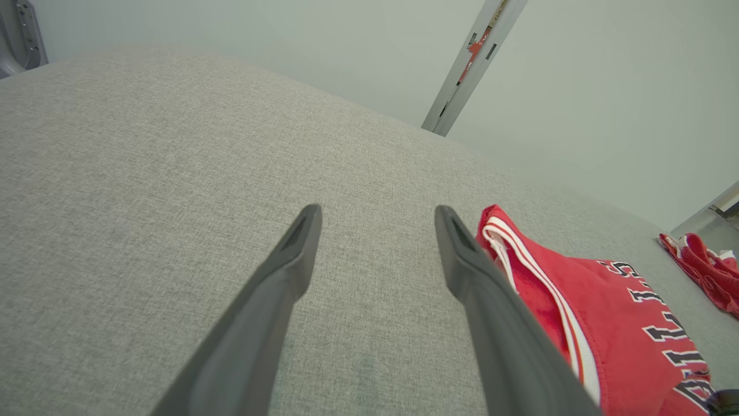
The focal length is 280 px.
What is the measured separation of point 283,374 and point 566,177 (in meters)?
0.94

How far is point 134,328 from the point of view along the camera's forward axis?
0.13m

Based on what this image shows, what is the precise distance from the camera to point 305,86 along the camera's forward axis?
411 millimetres

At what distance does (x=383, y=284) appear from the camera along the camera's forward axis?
0.19m

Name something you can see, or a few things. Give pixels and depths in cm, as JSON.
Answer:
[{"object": "garment", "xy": [577, 301], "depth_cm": 20.8}]

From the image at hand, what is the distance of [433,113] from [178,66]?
0.57 metres

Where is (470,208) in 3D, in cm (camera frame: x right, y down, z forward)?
(10.6, 1.1, 29.7)

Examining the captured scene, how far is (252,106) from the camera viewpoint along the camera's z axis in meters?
0.30

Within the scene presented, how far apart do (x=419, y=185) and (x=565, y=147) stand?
27.47 inches

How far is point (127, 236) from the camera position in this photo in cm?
16.0

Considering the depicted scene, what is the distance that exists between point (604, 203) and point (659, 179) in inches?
22.65

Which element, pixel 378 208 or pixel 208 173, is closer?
pixel 208 173

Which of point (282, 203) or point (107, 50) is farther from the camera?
point (107, 50)

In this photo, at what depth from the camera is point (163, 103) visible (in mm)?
257

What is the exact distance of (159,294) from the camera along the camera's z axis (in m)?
0.14

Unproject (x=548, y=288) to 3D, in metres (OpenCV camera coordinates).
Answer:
(0.131, 0.067, 0.204)

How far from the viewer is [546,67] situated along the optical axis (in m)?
0.65

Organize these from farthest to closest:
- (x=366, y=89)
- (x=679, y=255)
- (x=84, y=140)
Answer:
1. (x=366, y=89)
2. (x=679, y=255)
3. (x=84, y=140)
